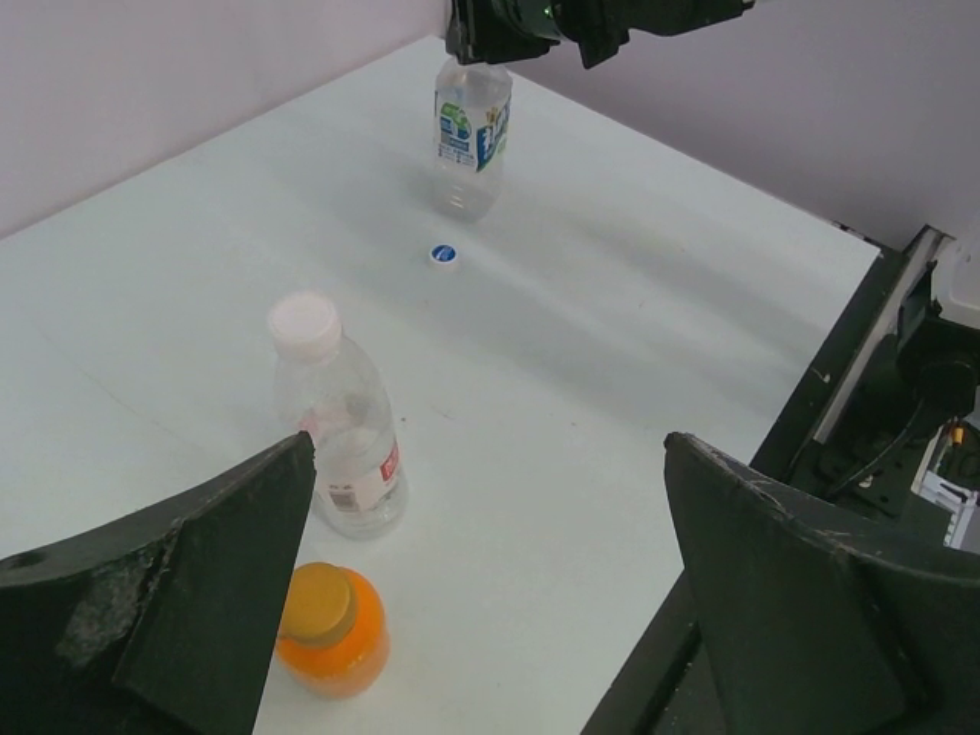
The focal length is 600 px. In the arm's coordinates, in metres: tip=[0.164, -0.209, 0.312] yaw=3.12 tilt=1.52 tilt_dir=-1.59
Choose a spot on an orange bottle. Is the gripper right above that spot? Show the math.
Orange bottle: at (331, 643)
Where the gripper would land: (464, 675)
Error right in the picture ≈ -0.071 m
Error up in the picture ≈ -0.004 m
Picture right, in the arm's axes = (cos(yaw), sin(yaw)) = (cos(3.12), sin(3.12)) = (-1.000, 0.022)
Picture up, in the arm's axes = (-sin(yaw), cos(yaw)) = (-0.022, -1.000)
Move = error right × picture right + error up × picture up = -0.071 × (-1.000, 0.022) + (-0.004) × (-0.022, -1.000) = (0.071, 0.002) m
New position = tip + move = (0.164, -0.209) + (0.071, 0.002) = (0.235, -0.207) m
Length of the move = √(0.071² + 0.002²) = 0.071 m
Lined up (within 0.02 m)? 0.071 ≥ 0.02, so no
